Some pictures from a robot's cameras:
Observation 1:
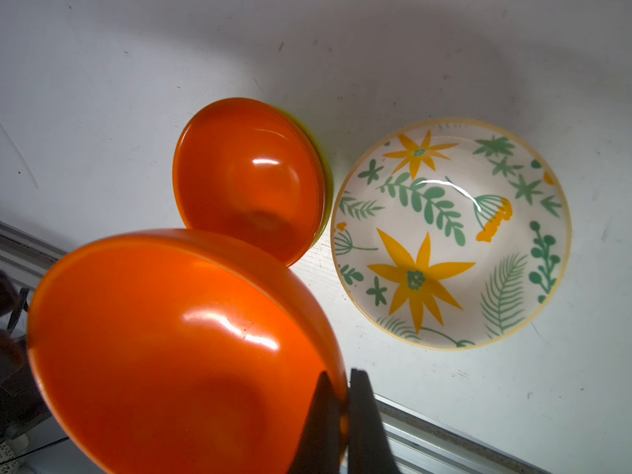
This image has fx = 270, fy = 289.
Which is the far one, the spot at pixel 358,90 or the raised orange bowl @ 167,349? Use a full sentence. Between the spot at pixel 358,90 and the raised orange bowl @ 167,349, the one lying at greater depth is the spot at pixel 358,90.
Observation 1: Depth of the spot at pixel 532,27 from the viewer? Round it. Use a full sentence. Judging by eye, the spot at pixel 532,27 is 7 inches from the camera.
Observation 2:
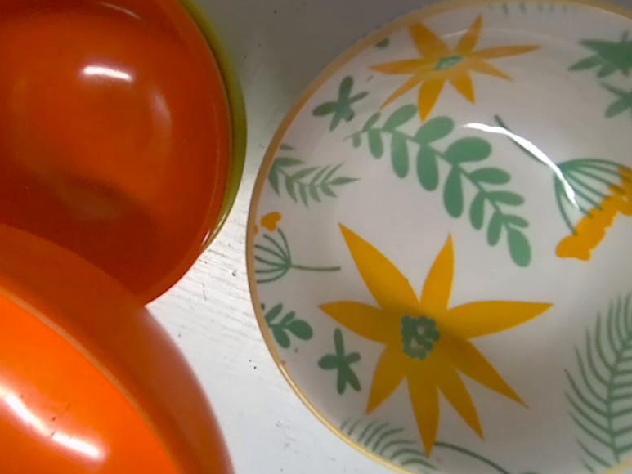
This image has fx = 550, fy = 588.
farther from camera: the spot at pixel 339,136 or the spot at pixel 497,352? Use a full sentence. Between the spot at pixel 497,352 and the spot at pixel 339,136, the one that lies farther from the camera is the spot at pixel 497,352.
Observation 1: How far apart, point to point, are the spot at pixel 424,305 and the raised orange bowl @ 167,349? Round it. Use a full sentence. Measured point to point, the spot at pixel 424,305 and the raised orange bowl @ 167,349 are 6 inches apart.
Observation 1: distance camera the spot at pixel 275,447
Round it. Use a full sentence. The camera is separated from the spot at pixel 275,447 by 5 inches.
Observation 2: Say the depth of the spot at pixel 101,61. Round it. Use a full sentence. In camera coordinates, the spot at pixel 101,61 has a depth of 7 inches.
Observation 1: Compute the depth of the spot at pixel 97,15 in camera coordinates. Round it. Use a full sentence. In camera coordinates, the spot at pixel 97,15 has a depth of 11 inches.
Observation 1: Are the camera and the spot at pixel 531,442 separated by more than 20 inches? No.
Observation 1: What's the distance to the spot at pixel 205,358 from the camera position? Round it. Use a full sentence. The distance from the camera to the spot at pixel 205,358 is 5 inches.
